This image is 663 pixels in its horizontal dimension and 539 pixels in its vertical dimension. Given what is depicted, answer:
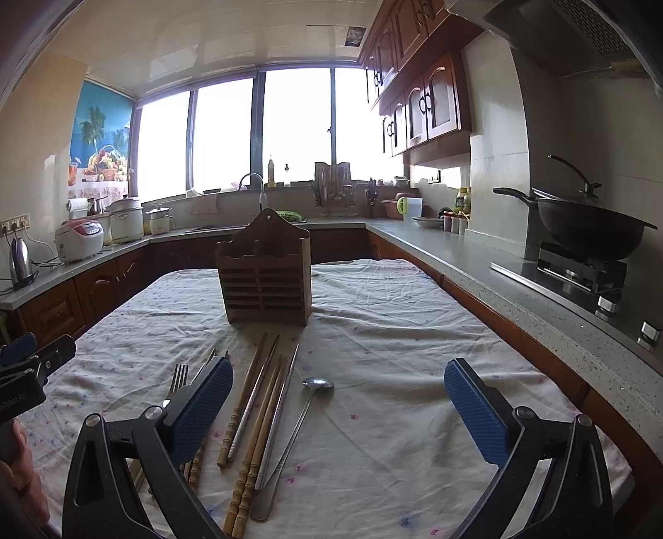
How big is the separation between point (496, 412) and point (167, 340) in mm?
408

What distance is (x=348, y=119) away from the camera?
1.760m

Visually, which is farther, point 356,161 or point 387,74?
point 356,161

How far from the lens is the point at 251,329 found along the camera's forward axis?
328 mm

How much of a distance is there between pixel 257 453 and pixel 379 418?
0.332 feet

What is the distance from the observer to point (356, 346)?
0.269 meters

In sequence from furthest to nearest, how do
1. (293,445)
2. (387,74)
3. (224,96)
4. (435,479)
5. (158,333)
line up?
1. (224,96)
2. (387,74)
3. (158,333)
4. (293,445)
5. (435,479)

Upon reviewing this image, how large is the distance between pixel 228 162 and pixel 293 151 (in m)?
0.559

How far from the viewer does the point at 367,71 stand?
144.9cm

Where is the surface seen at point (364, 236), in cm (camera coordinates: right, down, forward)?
(15.6, -26.8, 142.3)

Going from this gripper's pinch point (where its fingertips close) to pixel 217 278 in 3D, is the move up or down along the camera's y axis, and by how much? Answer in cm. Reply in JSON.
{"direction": "up", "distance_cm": 5.0}

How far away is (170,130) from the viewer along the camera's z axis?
5.350 ft

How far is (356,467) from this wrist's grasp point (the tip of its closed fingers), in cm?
9.5

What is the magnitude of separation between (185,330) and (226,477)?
0.265m

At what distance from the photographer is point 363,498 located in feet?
0.403

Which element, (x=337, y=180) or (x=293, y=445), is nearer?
(x=293, y=445)

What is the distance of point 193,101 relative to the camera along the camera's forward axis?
5.039 feet

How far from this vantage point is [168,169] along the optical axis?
1.788m

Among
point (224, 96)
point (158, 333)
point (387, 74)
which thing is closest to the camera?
point (158, 333)

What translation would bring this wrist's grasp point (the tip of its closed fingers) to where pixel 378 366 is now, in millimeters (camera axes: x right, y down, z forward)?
(40, 44, 109)

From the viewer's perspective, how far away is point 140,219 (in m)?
1.355

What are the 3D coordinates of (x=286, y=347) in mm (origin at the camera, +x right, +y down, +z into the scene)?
(-58, 73, 286)

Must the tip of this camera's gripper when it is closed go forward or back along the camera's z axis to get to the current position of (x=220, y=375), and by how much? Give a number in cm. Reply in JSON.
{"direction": "back", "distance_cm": 3.8}

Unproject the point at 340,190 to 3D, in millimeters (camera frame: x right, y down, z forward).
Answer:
(25, -528, 1380)

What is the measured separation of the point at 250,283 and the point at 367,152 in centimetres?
190.5

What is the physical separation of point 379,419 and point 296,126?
6.959 feet
